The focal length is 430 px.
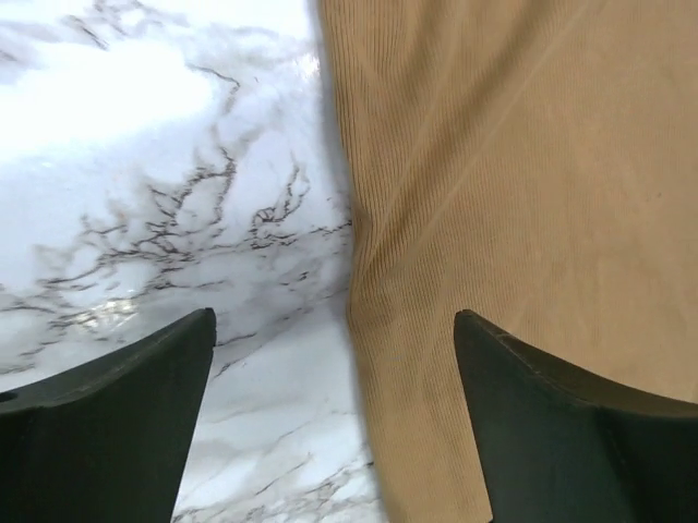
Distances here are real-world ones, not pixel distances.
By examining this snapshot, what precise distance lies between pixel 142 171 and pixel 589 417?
0.15m

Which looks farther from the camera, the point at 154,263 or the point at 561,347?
the point at 561,347

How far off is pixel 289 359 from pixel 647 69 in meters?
0.20

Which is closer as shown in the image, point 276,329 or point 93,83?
point 93,83

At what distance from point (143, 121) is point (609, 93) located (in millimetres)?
191

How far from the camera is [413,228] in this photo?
17.6 cm

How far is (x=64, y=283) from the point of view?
0.15 m

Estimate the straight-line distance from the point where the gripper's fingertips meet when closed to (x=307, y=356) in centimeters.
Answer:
4.5

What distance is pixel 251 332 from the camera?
6.94 inches

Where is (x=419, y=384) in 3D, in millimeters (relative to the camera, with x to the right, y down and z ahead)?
(31, 54, 198)

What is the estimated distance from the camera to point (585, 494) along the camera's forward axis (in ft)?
0.23

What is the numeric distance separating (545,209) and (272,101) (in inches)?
5.08

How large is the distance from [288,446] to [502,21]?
0.654 feet

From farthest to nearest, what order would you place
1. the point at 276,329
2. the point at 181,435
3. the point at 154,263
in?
1. the point at 276,329
2. the point at 154,263
3. the point at 181,435

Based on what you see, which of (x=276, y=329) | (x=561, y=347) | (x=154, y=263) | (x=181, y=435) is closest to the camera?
(x=181, y=435)

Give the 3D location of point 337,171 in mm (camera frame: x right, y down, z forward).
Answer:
(-6, -37, 167)

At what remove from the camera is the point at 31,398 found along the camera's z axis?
0.248 ft

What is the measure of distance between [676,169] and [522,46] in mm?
115

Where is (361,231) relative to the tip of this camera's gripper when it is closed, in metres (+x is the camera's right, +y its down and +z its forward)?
(0.010, -0.033, 0.024)

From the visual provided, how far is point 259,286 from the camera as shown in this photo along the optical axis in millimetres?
171

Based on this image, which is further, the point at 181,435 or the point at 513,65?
the point at 513,65

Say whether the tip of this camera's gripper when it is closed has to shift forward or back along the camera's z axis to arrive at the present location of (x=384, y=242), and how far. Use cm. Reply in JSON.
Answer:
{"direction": "forward", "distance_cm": 2.6}

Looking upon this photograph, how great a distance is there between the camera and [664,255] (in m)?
0.23

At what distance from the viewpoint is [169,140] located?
0.482ft

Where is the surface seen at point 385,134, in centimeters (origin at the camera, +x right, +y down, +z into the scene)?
(1.3, -5.0, 16.0)

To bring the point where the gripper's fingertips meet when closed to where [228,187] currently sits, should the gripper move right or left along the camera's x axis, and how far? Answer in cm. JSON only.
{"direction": "left", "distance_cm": 3.9}

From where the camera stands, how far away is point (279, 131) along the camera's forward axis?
157mm
